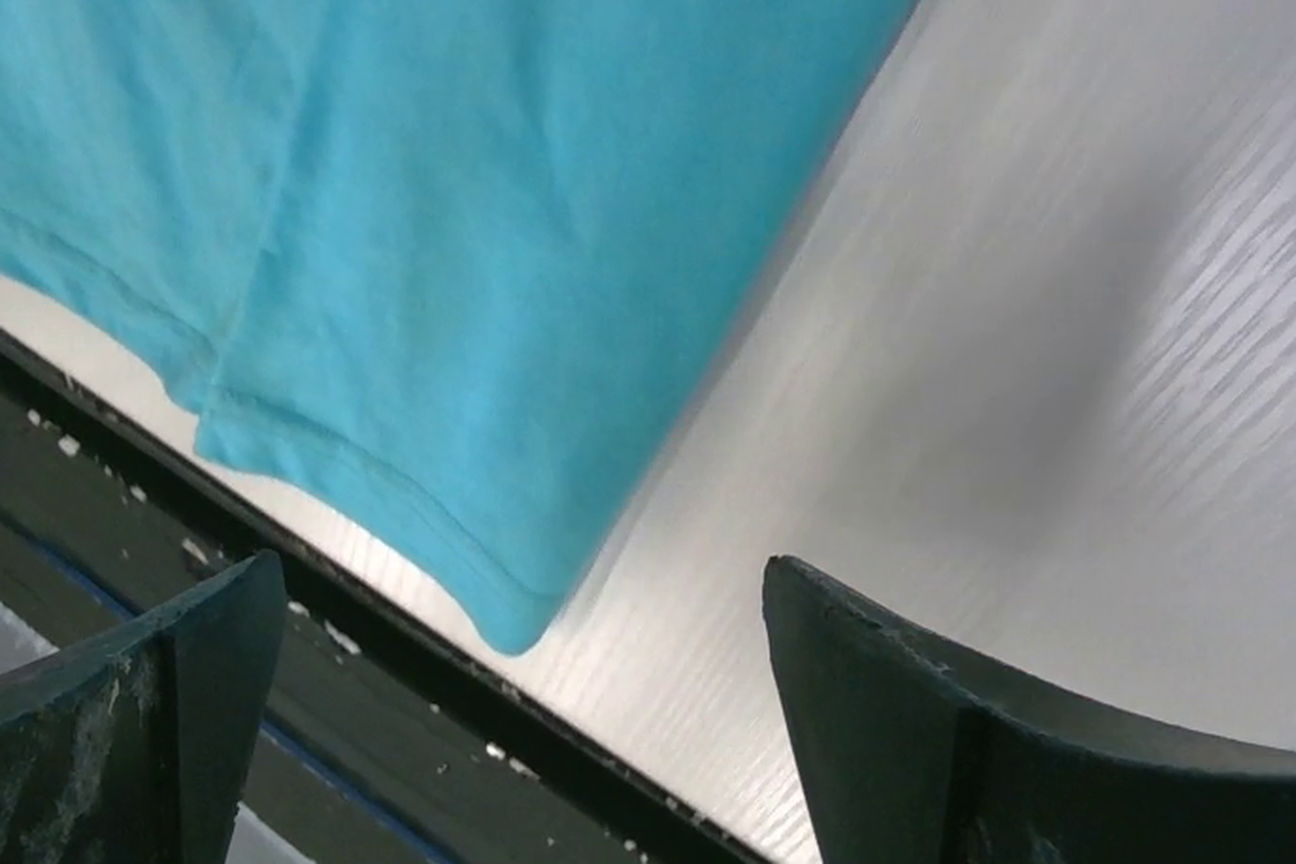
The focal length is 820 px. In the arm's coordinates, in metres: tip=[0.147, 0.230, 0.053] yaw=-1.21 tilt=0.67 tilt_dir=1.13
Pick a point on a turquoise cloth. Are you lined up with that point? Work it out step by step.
Turquoise cloth: at (412, 212)
Going straight down, the gripper lands at: (609, 491)
Offset right in the image: about -0.049 m
Offset up in the image: about 0.057 m
Image right, in the arm's axes = (cos(yaw), sin(yaw)) = (cos(-1.21), sin(-1.21)) = (0.353, -0.936)
Image up, in the arm's axes = (-sin(yaw), cos(yaw)) = (0.936, 0.353)
Move = offset right * image right + offset up * image up = -0.049 * (0.353, -0.936) + 0.057 * (0.936, 0.353) = (0.036, 0.066) m
Goal = tip + move = (0.147, 0.230) + (0.036, 0.066) = (0.183, 0.296) m
Distance to move = sqrt(0.036^2 + 0.066^2) = 0.075 m
Lined up (within 0.02 m)? 0.075 >= 0.02, so no
